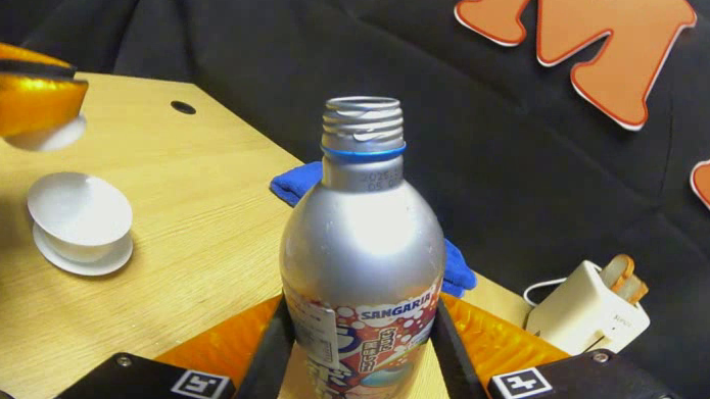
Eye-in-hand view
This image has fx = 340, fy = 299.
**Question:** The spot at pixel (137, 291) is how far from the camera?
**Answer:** 8.5 inches

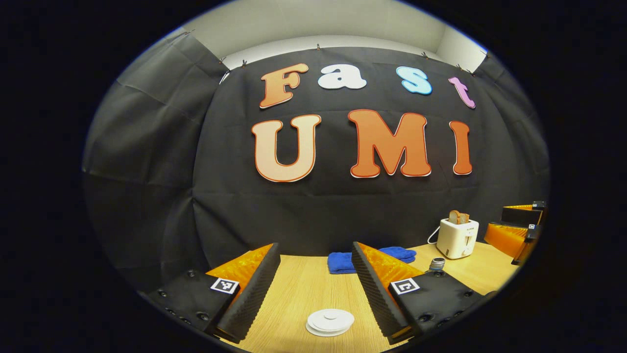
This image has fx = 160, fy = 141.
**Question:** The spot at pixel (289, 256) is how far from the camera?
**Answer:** 26.0 inches

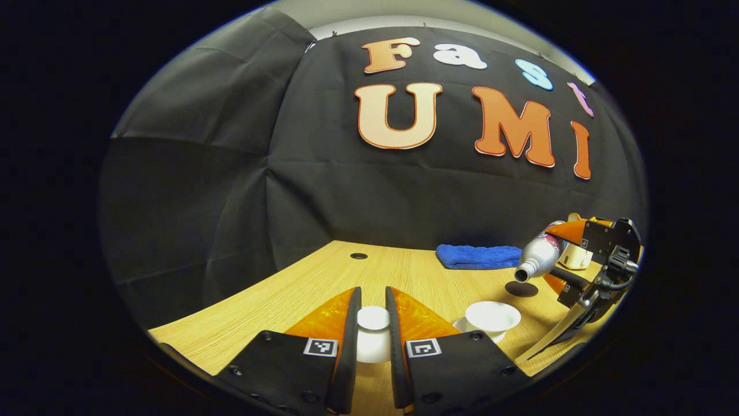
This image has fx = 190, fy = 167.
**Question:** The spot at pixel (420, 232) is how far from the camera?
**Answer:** 25.7 inches

